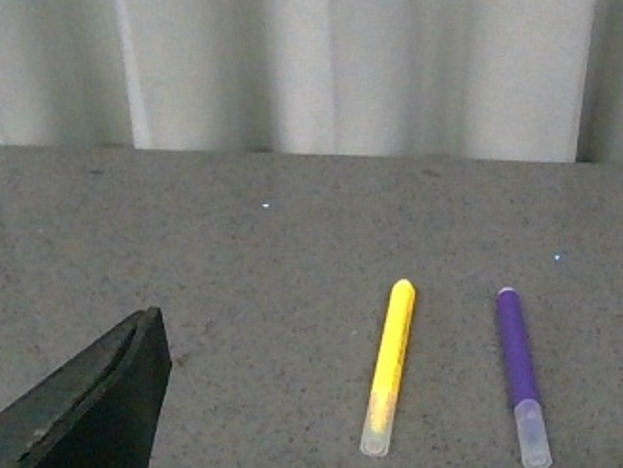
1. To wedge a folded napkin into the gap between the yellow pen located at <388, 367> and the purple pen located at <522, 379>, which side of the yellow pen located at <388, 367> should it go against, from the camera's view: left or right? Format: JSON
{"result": "right"}
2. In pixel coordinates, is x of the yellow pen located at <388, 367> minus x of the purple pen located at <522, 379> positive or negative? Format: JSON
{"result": "negative"}
